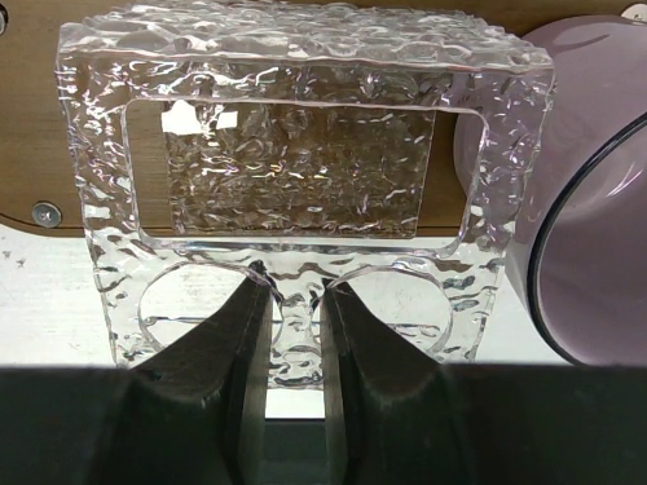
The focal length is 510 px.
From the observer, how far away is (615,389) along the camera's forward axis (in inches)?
1.34

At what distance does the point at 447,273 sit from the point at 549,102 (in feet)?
0.15

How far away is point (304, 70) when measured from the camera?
0.10m

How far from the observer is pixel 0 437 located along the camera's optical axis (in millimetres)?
31

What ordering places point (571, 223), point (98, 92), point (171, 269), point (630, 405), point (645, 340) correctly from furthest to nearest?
point (571, 223)
point (645, 340)
point (171, 269)
point (98, 92)
point (630, 405)

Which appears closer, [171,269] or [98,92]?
[98,92]

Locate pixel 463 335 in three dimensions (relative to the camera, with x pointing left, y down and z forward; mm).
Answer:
(-38, 25, 139)

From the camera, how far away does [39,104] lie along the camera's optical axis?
0.585ft

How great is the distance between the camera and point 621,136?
0.10 metres

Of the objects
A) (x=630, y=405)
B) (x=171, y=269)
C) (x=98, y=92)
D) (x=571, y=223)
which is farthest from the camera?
(x=571, y=223)

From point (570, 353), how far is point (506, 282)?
0.424 feet

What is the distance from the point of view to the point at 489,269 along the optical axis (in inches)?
5.02

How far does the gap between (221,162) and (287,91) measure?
2.6 cm

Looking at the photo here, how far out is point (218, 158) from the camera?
0.12 m

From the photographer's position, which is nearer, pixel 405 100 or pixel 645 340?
pixel 405 100

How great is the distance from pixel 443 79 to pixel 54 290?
0.23 m

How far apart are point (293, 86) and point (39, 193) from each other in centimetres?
14.7

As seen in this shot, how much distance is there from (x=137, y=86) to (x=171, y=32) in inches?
0.69

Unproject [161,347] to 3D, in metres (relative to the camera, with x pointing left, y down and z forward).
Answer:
(0.044, 0.028, 0.136)

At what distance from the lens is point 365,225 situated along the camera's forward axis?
12.4 centimetres

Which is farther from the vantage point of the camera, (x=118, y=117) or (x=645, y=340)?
(x=645, y=340)

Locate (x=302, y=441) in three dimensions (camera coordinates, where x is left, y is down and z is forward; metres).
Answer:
(0.014, 0.126, 0.330)

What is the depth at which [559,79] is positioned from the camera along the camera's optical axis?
129 mm
